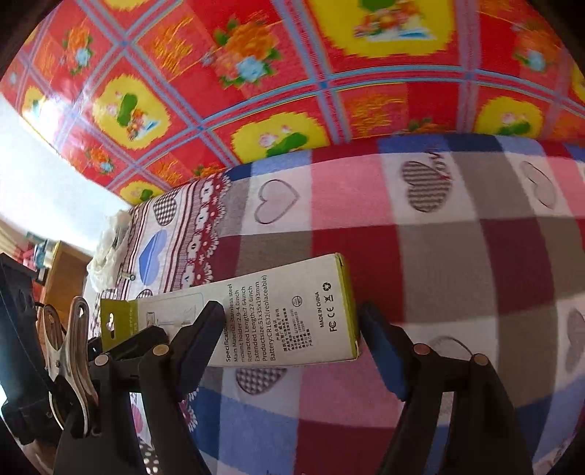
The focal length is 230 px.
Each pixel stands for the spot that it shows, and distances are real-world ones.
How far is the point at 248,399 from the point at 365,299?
0.128m

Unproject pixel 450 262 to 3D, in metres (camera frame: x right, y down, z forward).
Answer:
(0.118, 0.012, 0.140)

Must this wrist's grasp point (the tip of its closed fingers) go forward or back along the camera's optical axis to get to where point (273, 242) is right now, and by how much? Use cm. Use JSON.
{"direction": "forward", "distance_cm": 8.1}

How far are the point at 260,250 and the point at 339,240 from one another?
0.075 m

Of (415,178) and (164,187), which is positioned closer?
(415,178)

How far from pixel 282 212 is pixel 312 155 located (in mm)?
76

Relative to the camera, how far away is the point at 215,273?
225 mm

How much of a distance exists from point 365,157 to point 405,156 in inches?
1.62

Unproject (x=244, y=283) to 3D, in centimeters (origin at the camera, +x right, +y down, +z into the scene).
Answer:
(-2.7, 2.1, 12.3)

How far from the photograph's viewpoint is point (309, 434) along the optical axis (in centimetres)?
12.6

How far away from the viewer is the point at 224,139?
0.796 feet

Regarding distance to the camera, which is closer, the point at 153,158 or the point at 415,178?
the point at 415,178

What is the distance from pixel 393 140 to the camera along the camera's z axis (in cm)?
20.3

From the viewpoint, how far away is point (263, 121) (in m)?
0.217

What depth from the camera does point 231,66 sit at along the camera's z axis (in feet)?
0.499

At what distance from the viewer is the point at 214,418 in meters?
0.156

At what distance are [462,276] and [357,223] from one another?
9.8cm

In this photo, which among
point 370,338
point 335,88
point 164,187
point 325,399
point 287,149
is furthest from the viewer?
point 164,187

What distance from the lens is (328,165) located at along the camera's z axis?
0.222 m

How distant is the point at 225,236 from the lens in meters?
0.240

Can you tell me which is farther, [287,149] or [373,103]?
[287,149]

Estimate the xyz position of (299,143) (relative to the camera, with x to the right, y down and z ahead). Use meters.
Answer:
(0.008, -0.118, 0.242)

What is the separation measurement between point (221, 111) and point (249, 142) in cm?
5.4

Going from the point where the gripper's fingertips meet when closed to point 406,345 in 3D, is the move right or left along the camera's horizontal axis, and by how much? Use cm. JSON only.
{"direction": "right", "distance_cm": 4.3}

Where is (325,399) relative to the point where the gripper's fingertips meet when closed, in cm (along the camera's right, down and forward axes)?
(2.2, 7.6, 0.6)

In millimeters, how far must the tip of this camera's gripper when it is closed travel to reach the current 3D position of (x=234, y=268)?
107

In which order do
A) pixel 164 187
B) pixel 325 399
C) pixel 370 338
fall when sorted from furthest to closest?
pixel 164 187
pixel 325 399
pixel 370 338
